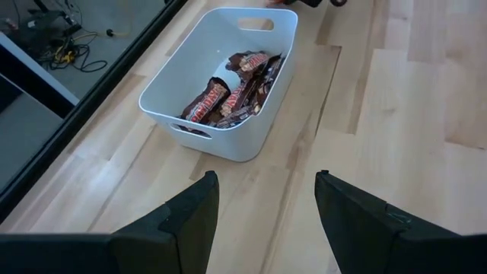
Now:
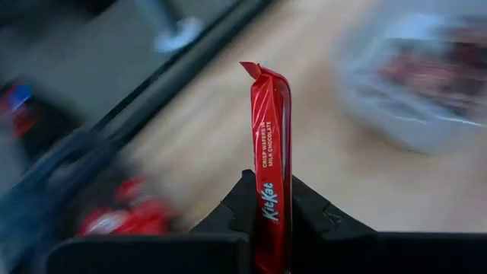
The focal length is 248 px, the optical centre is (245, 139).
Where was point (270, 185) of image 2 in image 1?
moved
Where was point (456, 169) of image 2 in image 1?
[295, 164]
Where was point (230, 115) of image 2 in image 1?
[109, 170]
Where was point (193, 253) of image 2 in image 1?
on the gripper
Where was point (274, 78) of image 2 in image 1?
moved
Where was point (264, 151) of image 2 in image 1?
moved
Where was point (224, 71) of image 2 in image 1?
[103, 132]
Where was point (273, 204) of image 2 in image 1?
moved
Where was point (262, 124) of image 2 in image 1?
moved
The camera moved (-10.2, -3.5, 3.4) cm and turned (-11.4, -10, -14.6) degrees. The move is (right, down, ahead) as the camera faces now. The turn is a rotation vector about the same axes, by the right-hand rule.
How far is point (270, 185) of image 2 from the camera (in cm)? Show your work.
Match in image 1: it moved, so can't triangulate
Depth by eye ≈ 7.5 cm
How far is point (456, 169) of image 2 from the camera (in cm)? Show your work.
Match in image 1: (295, 164)
Lens distortion: small
With the camera's turn undone = (295, 164) rotated by (11.4, 10, 14.6) degrees = (339, 133)
Shift in x = 339 - 456 = -117 px
Pixels from centre = 339 - 245 = 94 px
Depth = (focal length * move right - pixels from centre * move ahead) / shift = (248 * (-10.2) - 94 * 3.4) / (-117) = (-2529.6 - 319.6) / (-117) = -2849.2 / (-117) = 24.4 cm
